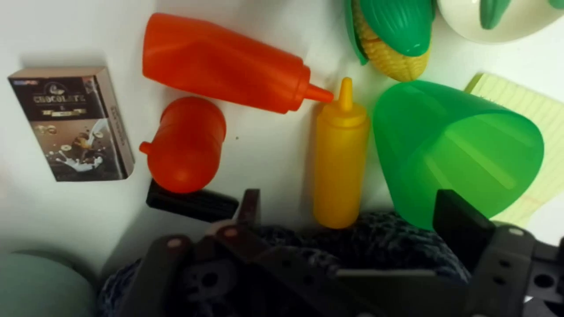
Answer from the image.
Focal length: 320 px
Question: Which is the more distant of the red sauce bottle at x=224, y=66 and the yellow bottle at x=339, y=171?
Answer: It would be the yellow bottle.

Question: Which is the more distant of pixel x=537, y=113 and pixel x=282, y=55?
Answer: It would be pixel x=537, y=113.

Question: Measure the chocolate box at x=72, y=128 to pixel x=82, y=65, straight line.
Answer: I'd say 0.039m.

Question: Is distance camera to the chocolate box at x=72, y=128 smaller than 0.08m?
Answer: No

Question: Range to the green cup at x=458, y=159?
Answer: Maybe 0.206m.

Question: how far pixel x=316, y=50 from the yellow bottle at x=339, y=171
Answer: They're about 0.083m apart.

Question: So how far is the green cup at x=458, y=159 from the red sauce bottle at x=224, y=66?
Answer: 0.155m

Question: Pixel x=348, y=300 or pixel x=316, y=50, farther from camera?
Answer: Probably pixel x=316, y=50.

